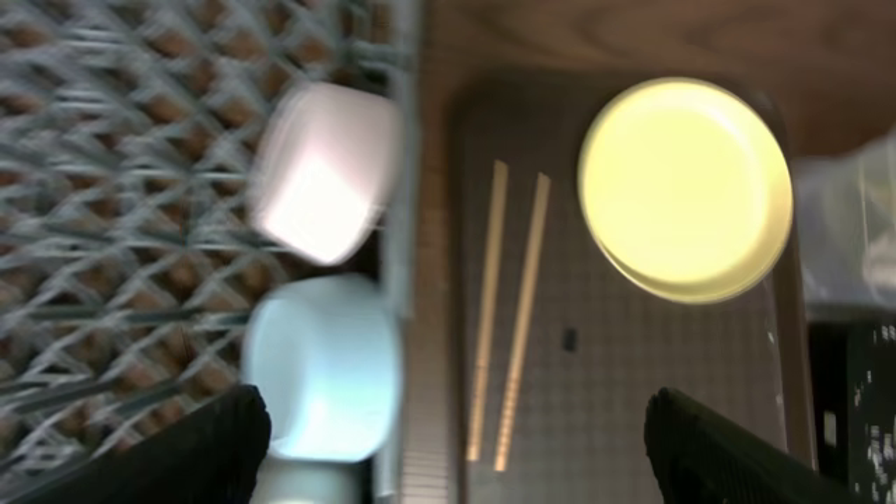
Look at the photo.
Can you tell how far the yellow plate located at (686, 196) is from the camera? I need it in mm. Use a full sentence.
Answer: In camera coordinates, the yellow plate located at (686, 196) has a depth of 387 mm.
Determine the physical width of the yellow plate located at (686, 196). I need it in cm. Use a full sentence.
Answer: The estimated width of the yellow plate located at (686, 196) is 18.0 cm.
